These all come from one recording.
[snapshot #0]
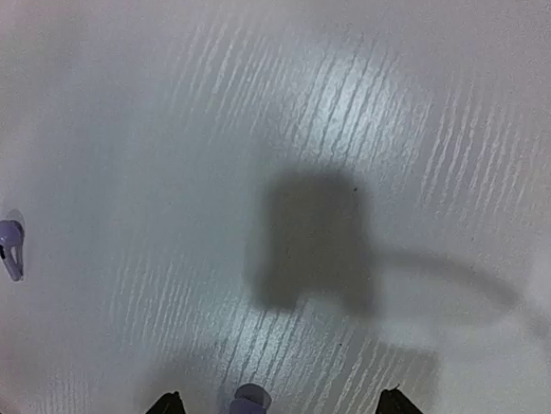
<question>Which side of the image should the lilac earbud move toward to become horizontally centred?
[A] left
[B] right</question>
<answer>[B] right</answer>
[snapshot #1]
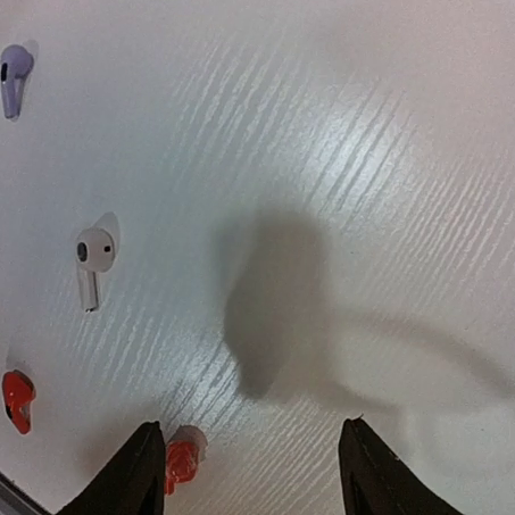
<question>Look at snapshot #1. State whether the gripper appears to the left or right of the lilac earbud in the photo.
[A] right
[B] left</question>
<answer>[A] right</answer>
